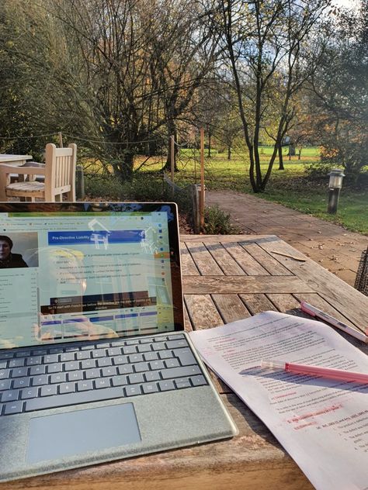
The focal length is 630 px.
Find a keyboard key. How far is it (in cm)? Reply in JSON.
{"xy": [74, 398], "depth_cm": 58.6}
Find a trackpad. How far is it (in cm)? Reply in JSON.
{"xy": [81, 432], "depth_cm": 57.1}
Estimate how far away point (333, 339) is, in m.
0.651
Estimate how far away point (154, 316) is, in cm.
64.0
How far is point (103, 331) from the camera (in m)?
0.630
